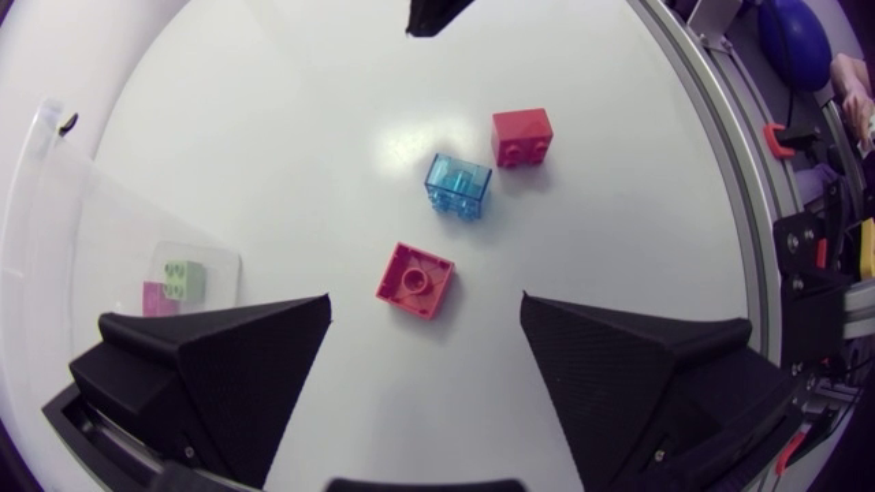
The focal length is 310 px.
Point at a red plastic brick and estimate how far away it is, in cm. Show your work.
Location: (414, 282)
Opposite edges: (403, 309), (427, 253)
Span in pixels = √((427 - 403)² + (309 - 253)²) = 61 px
True span ≈ 3.4 cm
Depth = focal length × true span / span in pixels = 310 × 3.4 / 61 = 17.3 cm
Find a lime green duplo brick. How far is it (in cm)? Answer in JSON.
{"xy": [183, 272], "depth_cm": 14.1}
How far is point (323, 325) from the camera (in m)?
0.099
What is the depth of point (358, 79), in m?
0.226
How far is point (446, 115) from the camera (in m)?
0.204
